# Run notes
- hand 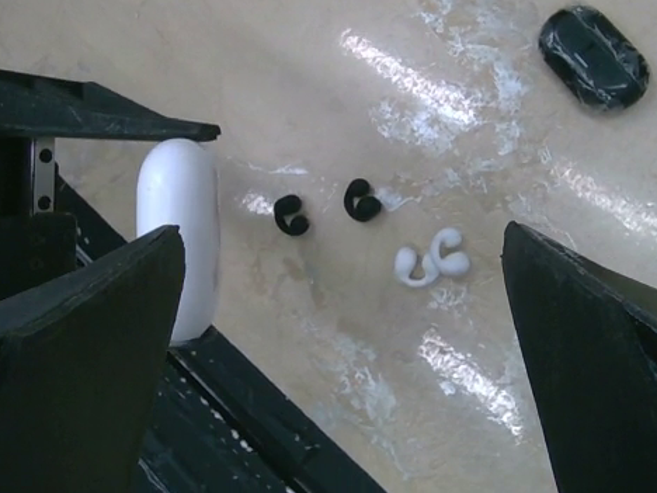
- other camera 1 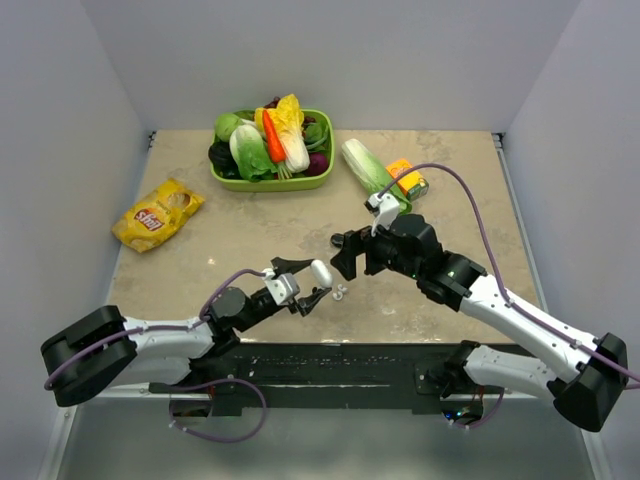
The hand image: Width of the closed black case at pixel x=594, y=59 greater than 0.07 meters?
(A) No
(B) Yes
(A) No
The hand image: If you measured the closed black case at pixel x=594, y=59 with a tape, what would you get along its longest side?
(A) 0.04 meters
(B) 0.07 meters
(B) 0.07 meters
